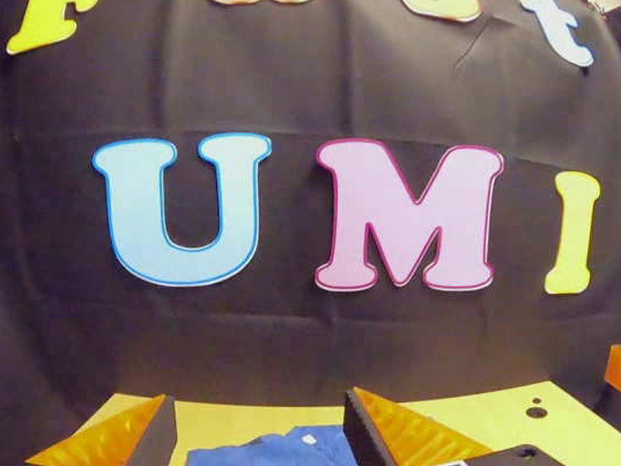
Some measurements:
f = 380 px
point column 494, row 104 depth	59.6 centimeters
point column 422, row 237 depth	64.0 centimeters
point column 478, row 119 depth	60.8 centimeters
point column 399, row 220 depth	63.7 centimeters
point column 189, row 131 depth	61.9 centimeters
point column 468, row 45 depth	59.5 centimeters
